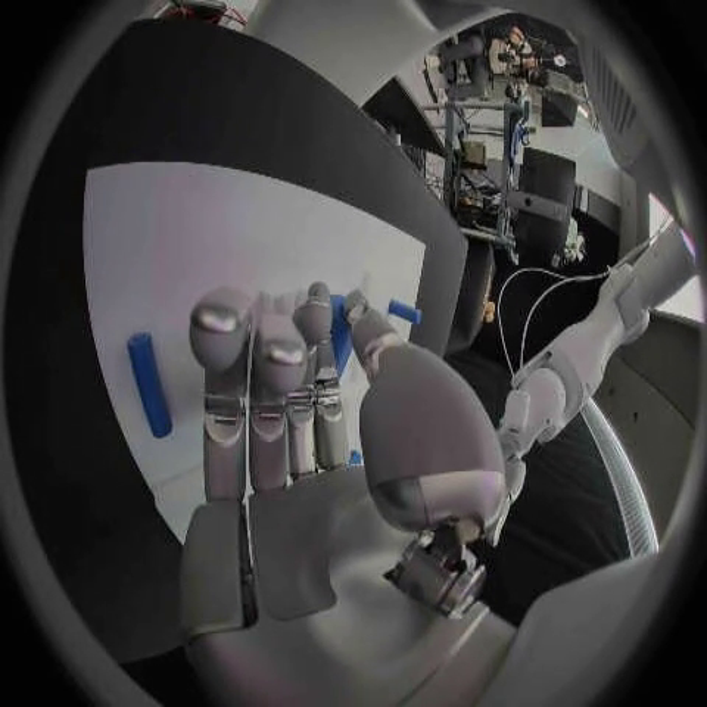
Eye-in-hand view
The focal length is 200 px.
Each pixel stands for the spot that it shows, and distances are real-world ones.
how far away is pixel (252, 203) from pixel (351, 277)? Looks like 0.11m.
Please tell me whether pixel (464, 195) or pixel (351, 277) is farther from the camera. Pixel (464, 195) is deeper.
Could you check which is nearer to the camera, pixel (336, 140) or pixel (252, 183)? Pixel (252, 183) is closer to the camera.
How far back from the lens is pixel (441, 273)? Looks like 0.41m.
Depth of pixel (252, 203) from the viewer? Close to 0.11m.
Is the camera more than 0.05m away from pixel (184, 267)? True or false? True
